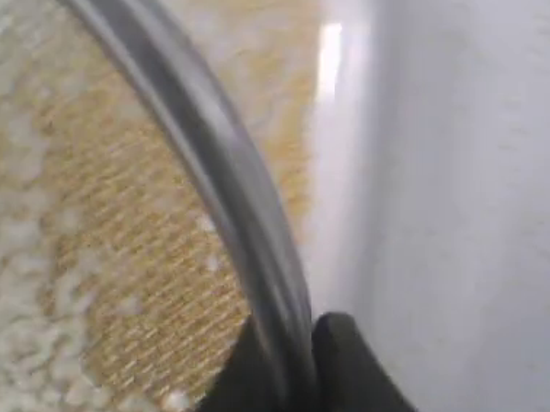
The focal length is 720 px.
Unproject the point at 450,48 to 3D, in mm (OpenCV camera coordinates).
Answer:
(51, -46, 210)

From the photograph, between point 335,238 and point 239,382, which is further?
point 335,238

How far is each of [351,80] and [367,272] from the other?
0.187ft

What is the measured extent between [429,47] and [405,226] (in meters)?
0.053

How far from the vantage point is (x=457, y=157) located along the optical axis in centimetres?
21.1

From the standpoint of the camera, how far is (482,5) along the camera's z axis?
0.208 meters

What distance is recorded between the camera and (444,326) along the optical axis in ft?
0.700

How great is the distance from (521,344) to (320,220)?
70 mm

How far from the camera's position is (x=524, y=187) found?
0.210m

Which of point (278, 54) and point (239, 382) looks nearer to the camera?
point (239, 382)

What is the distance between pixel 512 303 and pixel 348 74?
0.083 meters

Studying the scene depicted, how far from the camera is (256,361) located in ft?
0.325

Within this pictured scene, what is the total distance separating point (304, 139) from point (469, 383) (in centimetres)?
8.8

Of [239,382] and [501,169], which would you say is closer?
[239,382]

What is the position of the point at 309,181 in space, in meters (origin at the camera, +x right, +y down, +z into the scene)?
(0.010, -0.007, 0.210)

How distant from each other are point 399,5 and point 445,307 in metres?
0.090

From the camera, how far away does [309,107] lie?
21.0 cm

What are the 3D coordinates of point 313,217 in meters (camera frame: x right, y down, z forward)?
(0.011, 0.003, 0.210)

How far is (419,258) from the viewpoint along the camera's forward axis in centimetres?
21.3

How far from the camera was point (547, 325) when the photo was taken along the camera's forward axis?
211 millimetres

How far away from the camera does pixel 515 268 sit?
0.211 m
